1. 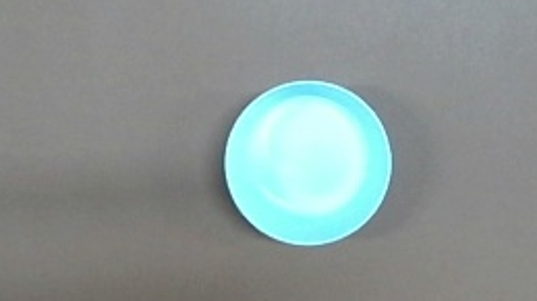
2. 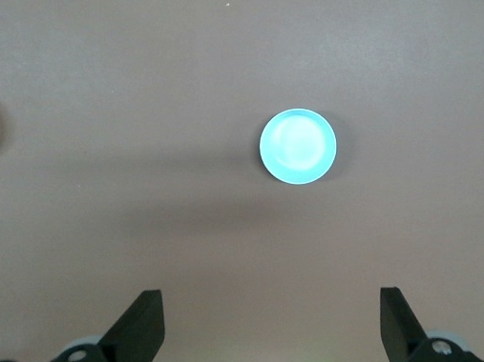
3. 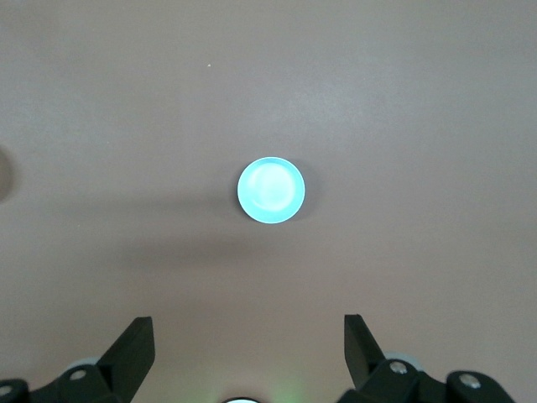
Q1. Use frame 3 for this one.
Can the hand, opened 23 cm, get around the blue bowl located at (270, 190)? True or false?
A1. true

